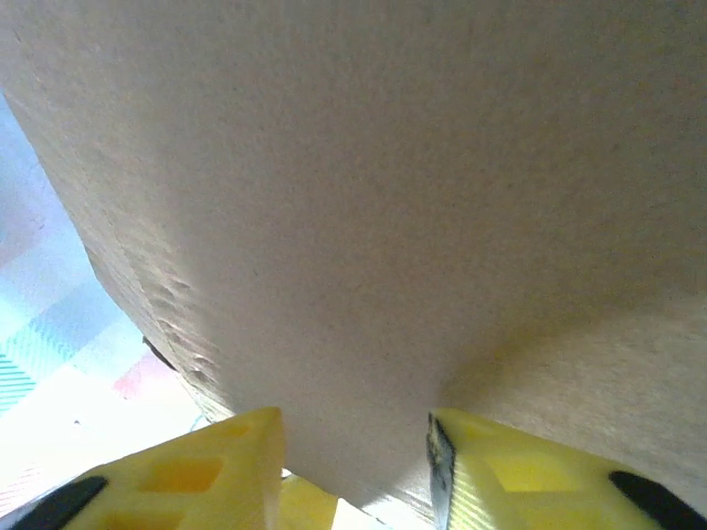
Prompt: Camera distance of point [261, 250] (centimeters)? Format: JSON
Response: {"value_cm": 10.8}

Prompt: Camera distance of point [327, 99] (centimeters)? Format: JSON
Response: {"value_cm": 6.9}

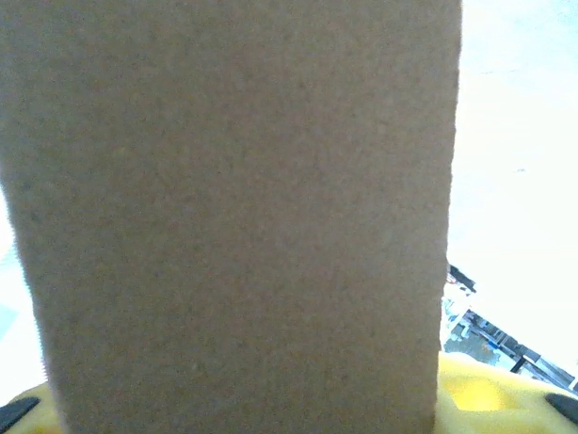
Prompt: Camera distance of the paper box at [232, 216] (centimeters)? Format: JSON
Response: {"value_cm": 4.7}

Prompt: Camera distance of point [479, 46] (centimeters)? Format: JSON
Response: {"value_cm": 8.8}

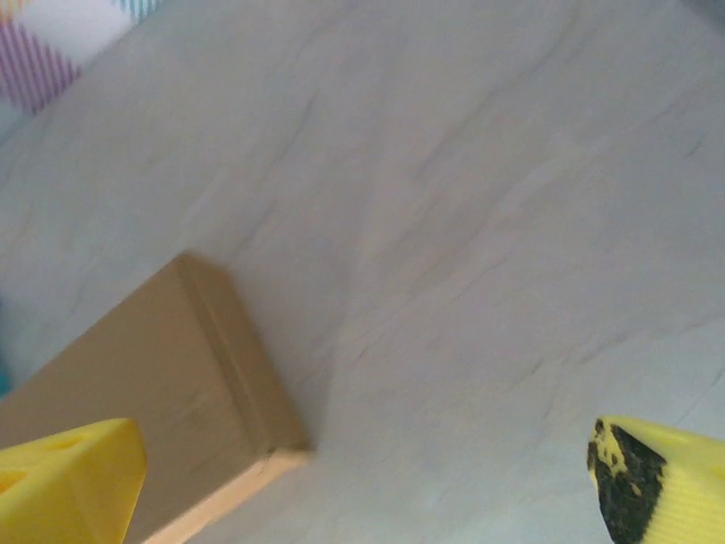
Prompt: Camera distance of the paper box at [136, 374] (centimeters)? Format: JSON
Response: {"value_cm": 31.3}

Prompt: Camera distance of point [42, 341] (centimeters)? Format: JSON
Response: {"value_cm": 43.4}

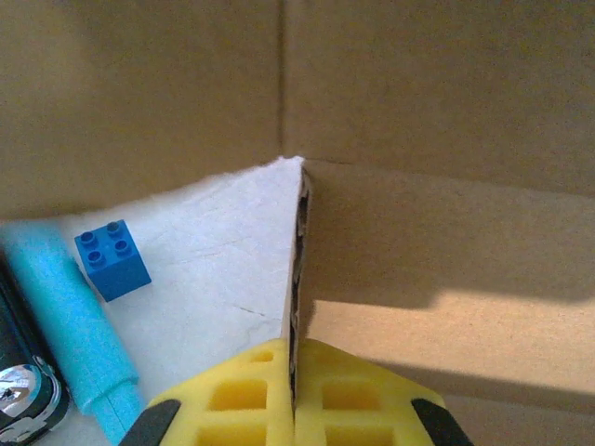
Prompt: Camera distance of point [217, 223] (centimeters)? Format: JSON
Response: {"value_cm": 29.4}

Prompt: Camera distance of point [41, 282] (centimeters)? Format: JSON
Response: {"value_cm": 21.4}

